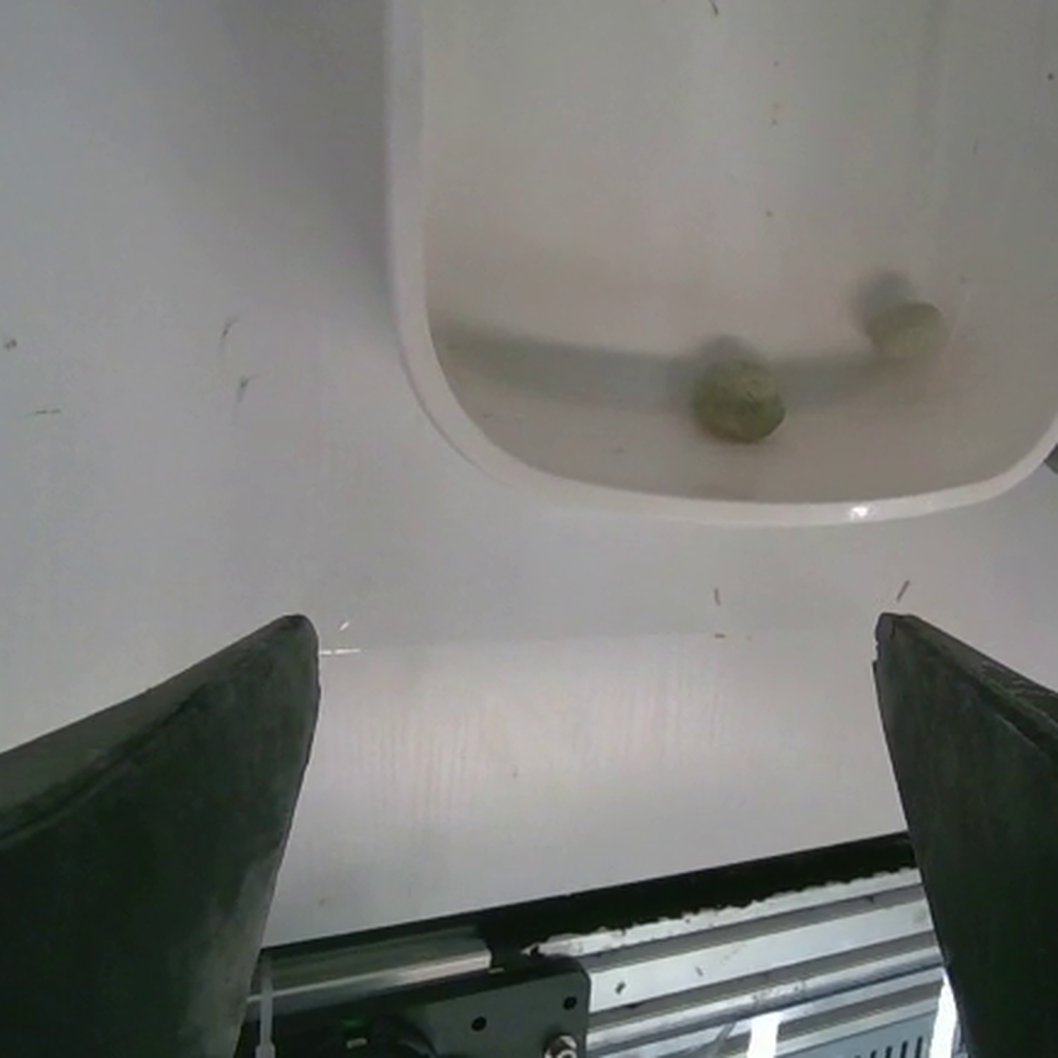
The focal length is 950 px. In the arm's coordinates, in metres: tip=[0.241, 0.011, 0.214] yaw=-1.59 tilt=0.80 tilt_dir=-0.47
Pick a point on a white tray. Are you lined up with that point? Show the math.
White tray: pixel (679, 147)
Going straight down, the gripper lands at: (360, 484)
Error right in the image: about 0.126 m
Error up in the image: about 0.122 m
Image right, in the arm's axes = (cos(yaw), sin(yaw)) = (cos(-1.59), sin(-1.59)) = (-0.019, -1.000)
Image up, in the arm's axes = (-sin(yaw), cos(yaw)) = (1.000, -0.019)
Move = error right * image right + error up * image up = 0.126 * (-0.019, -1.000) + 0.122 * (1.000, -0.019) = (0.120, -0.128) m
Target = tip + move = (0.241, 0.011) + (0.120, -0.128) = (0.361, -0.117) m
Length of the move = sqrt(0.120^2 + (-0.128)^2) = 0.175 m
Lined up (within 0.02 m)? 0.175 >= 0.02, so no
